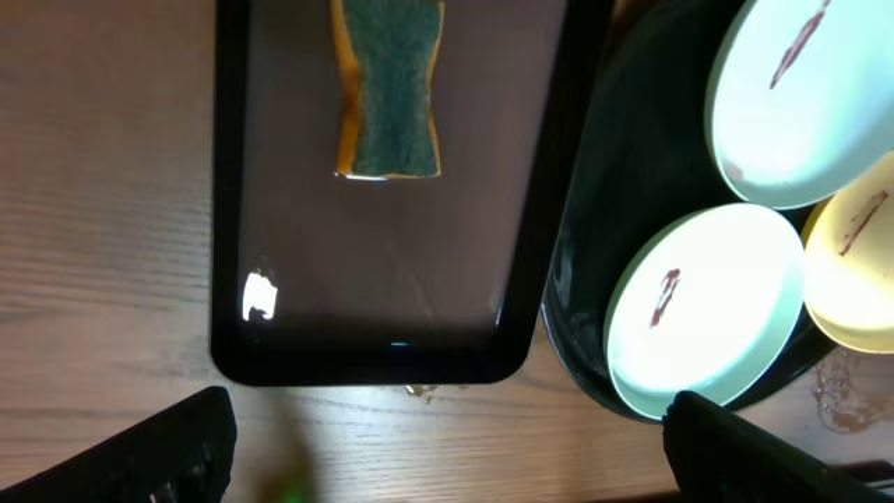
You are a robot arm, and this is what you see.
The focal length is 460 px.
According to the camera on the gripper, do we move up or down to point at the sponge at <386, 30>?
up
In image terms, is the sponge at <386, 30> left of the end effector? Reply YES or NO.
YES
How far ahead of your fingertips is the sponge at <386, 30>, counting only the way the gripper faces, in centimeters?
~17.1 cm
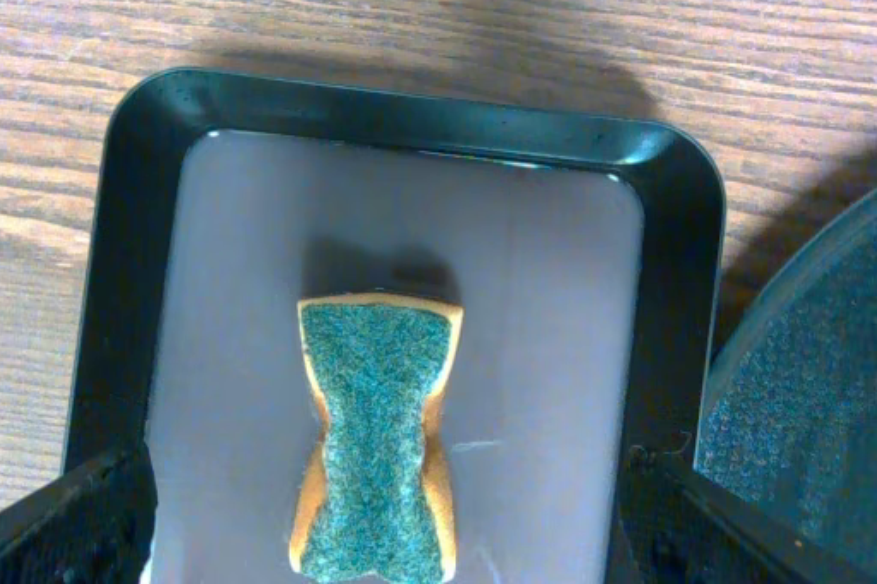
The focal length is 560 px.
According to the camera on the gripper, do we move up or down to point at the sponge at <374, 526>?
down
How far ahead of your fingertips is the sponge at <374, 526>, counting only the way the gripper faces, in centimeters?
~4.8 cm
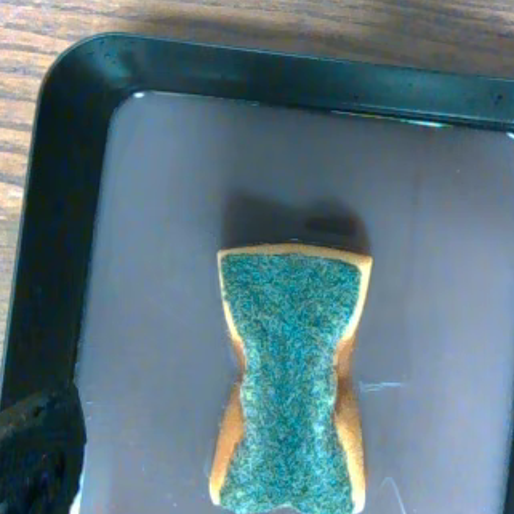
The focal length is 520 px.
According to the camera on the gripper, do we move up or down to point at the sponge at <289, 465>?
down
How far ahead of your fingertips is the sponge at <289, 465>, counting only the way the gripper faces, in centimeters?
~4.7 cm
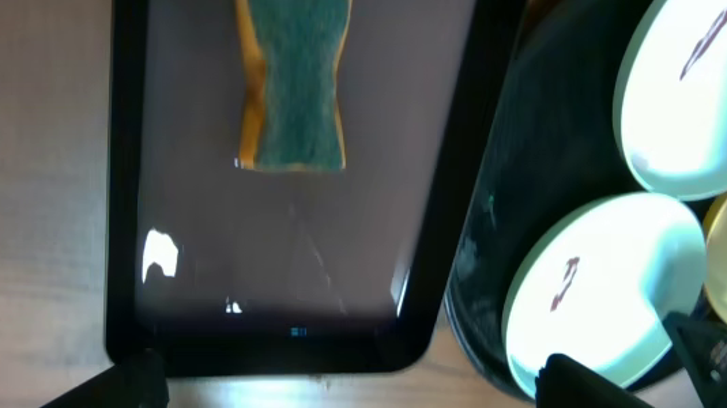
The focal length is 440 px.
According to the camera on the gripper, do we move up or down to point at the sponge at <293, 11>?
up
How far ahead of your fingertips is the sponge at <293, 11>, counting only the way the gripper faces, in centimeters?
~15.2 cm
